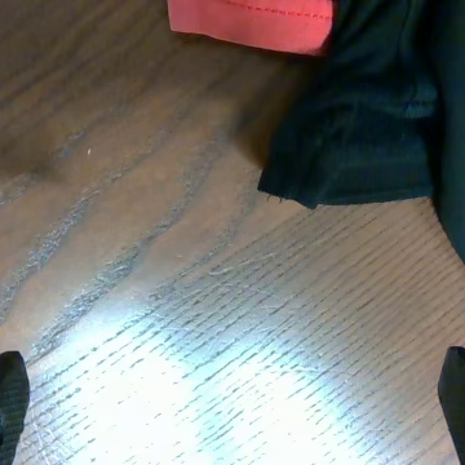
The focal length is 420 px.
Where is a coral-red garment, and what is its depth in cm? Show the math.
Pixel: (275, 25)
Opposite edges: (171, 27), (331, 27)
Size in pixels = 331 − 171 = 160 px
Real size ≈ 5.4 cm
Distance = focal length × real size ÷ size in pixels = 420 × 5.4 ÷ 160 = 14.2 cm
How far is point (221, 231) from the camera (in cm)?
16.6
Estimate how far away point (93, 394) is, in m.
0.169
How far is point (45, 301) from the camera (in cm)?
15.9
